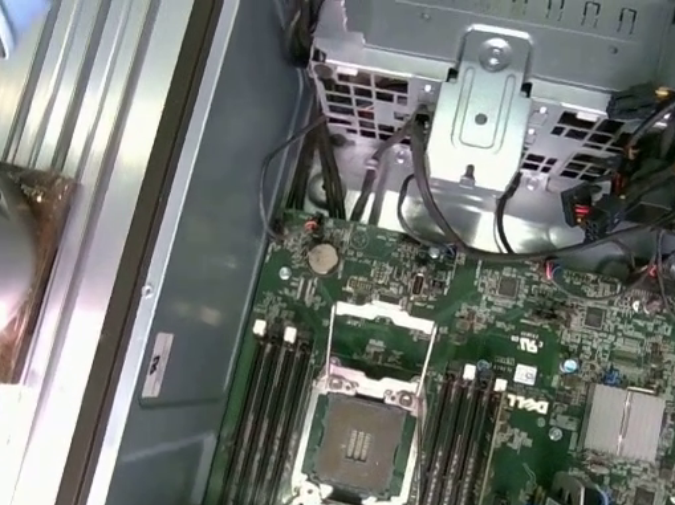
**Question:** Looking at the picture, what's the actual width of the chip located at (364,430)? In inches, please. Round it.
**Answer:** Approximately 2 in.

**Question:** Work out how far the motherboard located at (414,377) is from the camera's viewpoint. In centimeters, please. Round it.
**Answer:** Approximately 34 cm.

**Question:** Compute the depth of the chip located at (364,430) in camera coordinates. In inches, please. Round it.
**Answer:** Approximately 13 in.

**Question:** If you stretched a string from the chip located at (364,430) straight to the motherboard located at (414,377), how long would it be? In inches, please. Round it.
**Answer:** Approximately 2 in.

